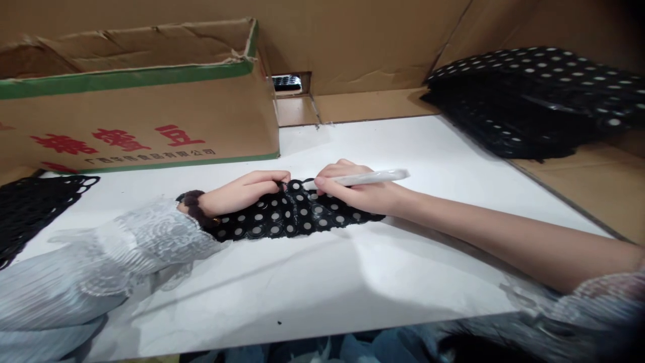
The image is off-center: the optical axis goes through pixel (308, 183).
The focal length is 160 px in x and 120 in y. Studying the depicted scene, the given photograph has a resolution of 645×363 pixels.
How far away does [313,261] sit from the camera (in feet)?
0.572

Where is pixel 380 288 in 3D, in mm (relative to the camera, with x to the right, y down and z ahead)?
(70, 136, 155)

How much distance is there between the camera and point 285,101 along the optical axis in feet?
1.393

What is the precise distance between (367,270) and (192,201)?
20.5 centimetres

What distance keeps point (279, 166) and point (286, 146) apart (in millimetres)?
70

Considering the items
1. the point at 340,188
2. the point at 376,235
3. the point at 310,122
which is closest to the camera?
the point at 340,188

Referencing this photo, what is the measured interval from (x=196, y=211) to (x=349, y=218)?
0.573ft

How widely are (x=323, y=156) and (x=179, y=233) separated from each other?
247 millimetres

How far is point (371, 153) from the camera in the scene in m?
0.289

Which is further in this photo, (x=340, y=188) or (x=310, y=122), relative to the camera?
(x=310, y=122)

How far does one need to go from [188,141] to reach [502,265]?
422mm

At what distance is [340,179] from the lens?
0.171m

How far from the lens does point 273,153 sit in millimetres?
272

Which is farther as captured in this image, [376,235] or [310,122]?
[310,122]

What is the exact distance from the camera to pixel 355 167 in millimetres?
170

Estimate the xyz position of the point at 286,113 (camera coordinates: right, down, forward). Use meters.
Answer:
(-0.052, -0.229, 0.384)

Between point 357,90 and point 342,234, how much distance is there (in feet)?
1.598

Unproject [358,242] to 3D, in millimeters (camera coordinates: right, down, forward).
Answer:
(58, 90, 185)

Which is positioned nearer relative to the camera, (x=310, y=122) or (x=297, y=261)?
(x=297, y=261)

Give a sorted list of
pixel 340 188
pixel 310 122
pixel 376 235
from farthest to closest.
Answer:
pixel 310 122
pixel 376 235
pixel 340 188

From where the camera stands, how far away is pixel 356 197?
0.161 m

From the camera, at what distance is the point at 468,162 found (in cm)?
26.0

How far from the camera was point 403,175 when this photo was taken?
0.132 metres
